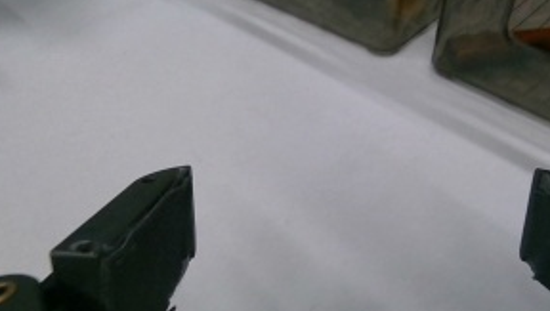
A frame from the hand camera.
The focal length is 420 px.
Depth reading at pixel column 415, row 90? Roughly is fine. 8 inches
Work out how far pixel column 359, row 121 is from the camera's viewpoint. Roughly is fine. 8 inches
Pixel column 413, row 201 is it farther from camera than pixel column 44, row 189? No
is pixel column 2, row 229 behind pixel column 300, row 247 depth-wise Yes
